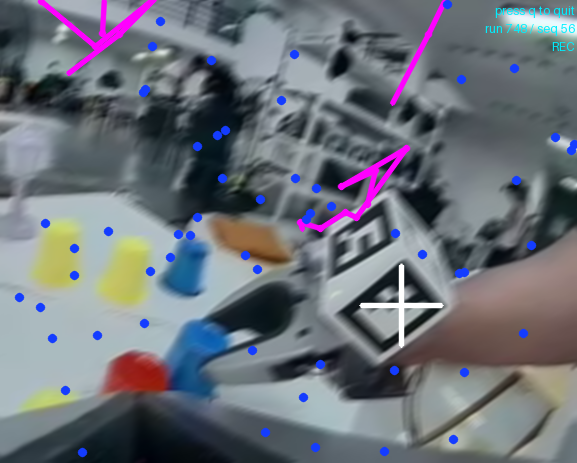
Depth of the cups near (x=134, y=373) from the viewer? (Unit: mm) About 208mm
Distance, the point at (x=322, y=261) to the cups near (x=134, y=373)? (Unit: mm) About 167mm
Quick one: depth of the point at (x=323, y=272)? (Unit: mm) About 243mm
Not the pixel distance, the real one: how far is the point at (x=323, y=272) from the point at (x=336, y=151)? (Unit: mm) About 3101mm
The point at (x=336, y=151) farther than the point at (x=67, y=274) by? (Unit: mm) About 2856mm
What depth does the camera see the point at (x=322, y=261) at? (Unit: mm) About 269mm
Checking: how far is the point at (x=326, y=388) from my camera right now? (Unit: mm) About 439mm
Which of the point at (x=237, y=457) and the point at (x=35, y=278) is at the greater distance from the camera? The point at (x=35, y=278)
